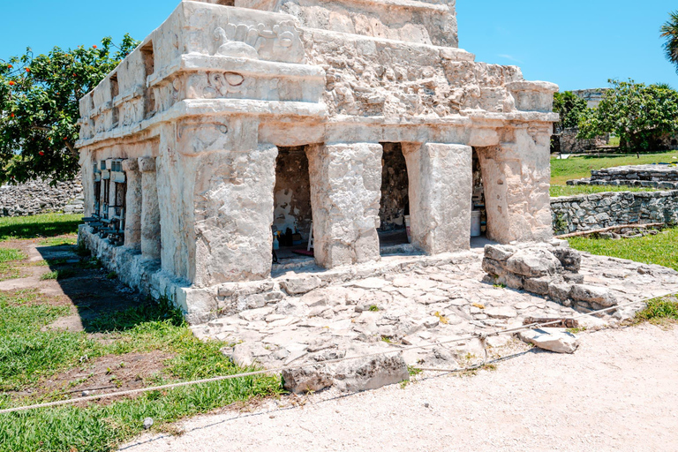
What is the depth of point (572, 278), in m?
6.496
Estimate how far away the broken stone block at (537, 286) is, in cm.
631.6
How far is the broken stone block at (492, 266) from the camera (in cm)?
693.4
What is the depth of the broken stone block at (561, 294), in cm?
609.0
